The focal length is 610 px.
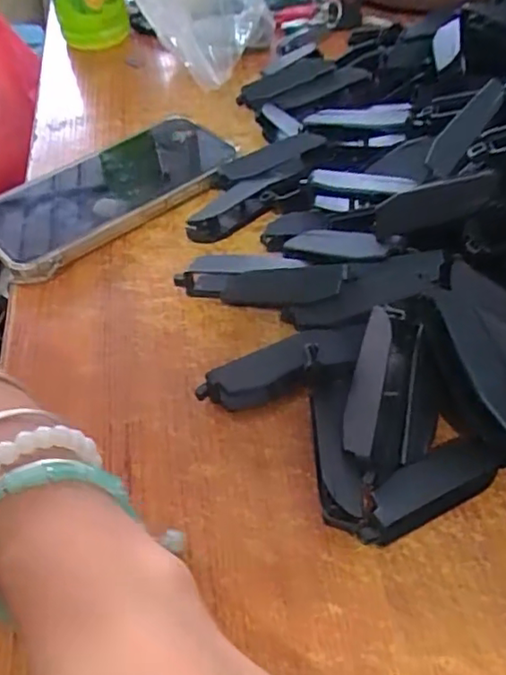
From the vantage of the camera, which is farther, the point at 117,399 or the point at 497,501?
the point at 117,399

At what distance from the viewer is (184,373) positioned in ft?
0.99

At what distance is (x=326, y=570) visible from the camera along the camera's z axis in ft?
0.76

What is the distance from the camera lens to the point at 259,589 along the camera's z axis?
22.8cm

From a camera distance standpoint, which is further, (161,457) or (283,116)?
(283,116)

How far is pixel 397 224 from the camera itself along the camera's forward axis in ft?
1.00

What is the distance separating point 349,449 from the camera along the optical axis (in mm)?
244

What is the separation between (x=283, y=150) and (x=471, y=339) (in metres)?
0.19

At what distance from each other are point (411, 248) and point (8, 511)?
0.22 meters

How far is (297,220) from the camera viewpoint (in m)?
0.35

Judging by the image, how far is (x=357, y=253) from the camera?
0.31 metres

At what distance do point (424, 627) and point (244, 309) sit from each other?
0.572 ft

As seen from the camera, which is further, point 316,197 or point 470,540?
point 316,197

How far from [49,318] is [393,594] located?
225 millimetres

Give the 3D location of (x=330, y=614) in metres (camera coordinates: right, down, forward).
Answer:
(0.028, 0.101, 0.220)

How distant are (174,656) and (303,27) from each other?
1.738ft

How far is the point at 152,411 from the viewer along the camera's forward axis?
28.5cm

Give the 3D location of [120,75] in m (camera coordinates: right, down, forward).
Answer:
(-0.117, -0.231, 0.546)

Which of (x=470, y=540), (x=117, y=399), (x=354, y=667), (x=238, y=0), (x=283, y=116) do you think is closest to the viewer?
(x=354, y=667)

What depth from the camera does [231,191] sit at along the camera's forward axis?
378 millimetres

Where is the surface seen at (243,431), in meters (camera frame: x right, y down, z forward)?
(-0.004, 0.043, 0.275)

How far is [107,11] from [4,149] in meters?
0.35

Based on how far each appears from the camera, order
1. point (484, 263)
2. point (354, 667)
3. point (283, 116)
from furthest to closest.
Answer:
1. point (283, 116)
2. point (484, 263)
3. point (354, 667)
